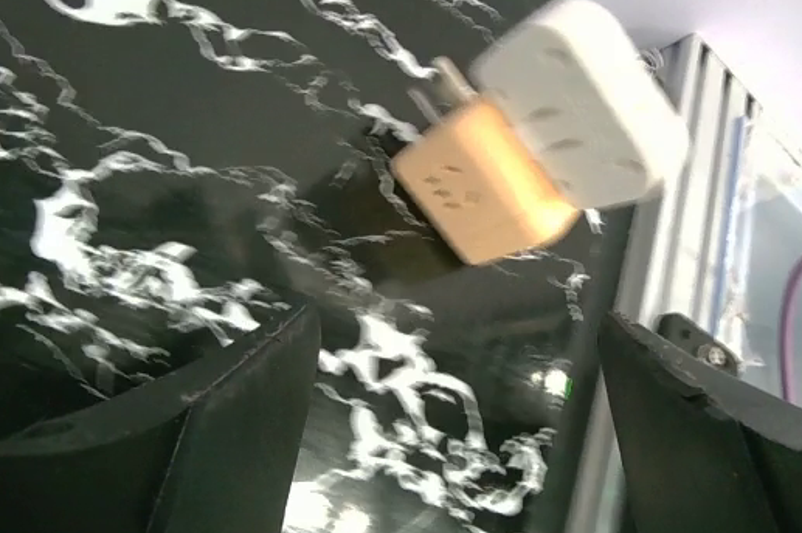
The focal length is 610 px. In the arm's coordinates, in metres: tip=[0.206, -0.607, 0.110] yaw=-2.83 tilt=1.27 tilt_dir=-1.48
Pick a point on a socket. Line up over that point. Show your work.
Socket: pixel (470, 175)
Where the gripper would land: (312, 370)
Offset right in the picture ≈ 0.034 m
Offset up in the picture ≈ 0.070 m
Picture right, in the arm's axes = (cos(yaw), sin(yaw)) = (cos(-2.83), sin(-2.83)) = (-0.952, -0.307)
Picture up, in the arm's axes = (-sin(yaw), cos(yaw)) = (0.307, -0.952)
Move = offset right × picture right + offset up × picture up = 0.034 × (-0.952, -0.307) + 0.070 × (0.307, -0.952) = (-0.011, -0.077) m
New position = tip + move = (0.206, -0.607) + (-0.011, -0.077) = (0.195, -0.684) m
Distance to move = √((-0.011)² + (-0.077)²) = 0.078 m
Lined up already (within 0.02 m)? 0.078 ≥ 0.02, so no
